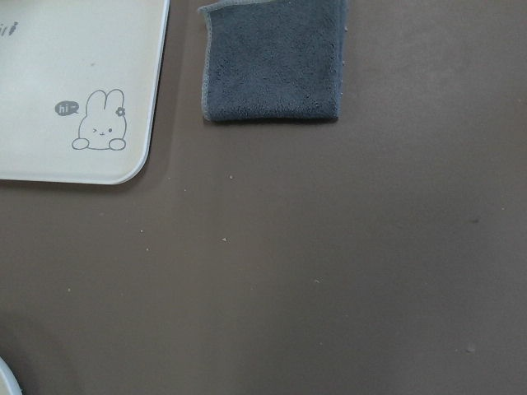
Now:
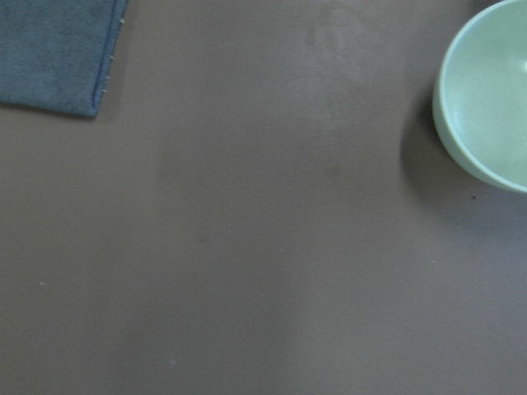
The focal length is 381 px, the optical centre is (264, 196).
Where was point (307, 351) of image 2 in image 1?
out of view
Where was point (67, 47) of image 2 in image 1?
[303, 59]
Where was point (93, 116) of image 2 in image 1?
[337, 117]
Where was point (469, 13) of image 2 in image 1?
out of view
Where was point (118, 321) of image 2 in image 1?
[403, 311]
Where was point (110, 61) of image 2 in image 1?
[342, 66]
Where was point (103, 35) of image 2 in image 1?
[336, 42]
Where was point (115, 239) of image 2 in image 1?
[382, 230]
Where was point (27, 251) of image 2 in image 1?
[296, 252]
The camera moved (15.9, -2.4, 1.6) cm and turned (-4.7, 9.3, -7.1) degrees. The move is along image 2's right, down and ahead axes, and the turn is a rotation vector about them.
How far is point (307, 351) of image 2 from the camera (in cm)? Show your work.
Match in image 1: out of view, so can't triangulate
Depth by eye ~ 28.6 cm
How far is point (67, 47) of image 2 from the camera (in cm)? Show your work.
Match in image 1: (303, 59)
Lens distortion: small
With the camera's turn undone = (303, 59) rotated by (4.7, -9.3, 7.1) degrees = (260, 26)
Disparity in x = 260 - 67 = 193 px
Pixels from centre = 260 - 264 = -4 px
Depth = (focal length * move right - pixels from centre * move ahead) / disparity = (381 * 15.9 - (-4) * 1.6) / 193 = (6057.9 - (-6.4)) / 193 = 6064.3 / 193 = 31.4 cm
